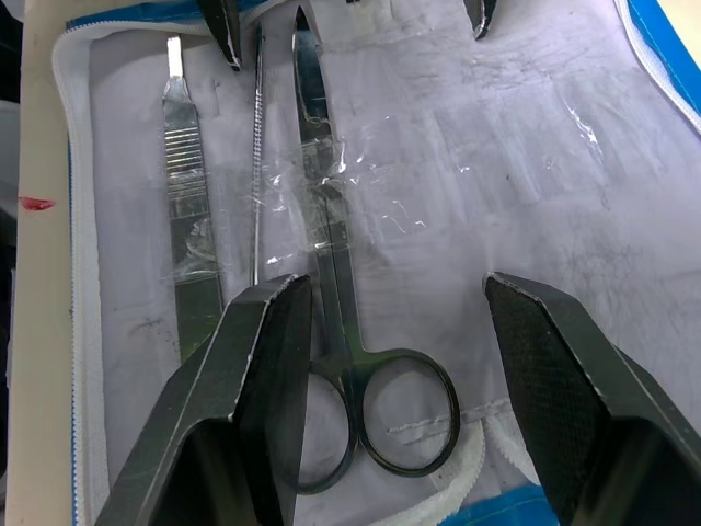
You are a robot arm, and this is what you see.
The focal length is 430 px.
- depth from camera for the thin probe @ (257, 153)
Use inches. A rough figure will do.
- Around 4 inches
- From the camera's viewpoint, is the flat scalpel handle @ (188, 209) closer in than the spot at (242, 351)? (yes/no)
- No
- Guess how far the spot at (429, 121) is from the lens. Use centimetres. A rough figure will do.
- Around 12 centimetres
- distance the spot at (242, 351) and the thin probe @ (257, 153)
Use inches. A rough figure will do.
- Around 3 inches
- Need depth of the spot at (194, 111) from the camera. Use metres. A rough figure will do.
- Around 0.12 metres
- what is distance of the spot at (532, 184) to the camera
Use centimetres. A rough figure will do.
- Around 11 centimetres
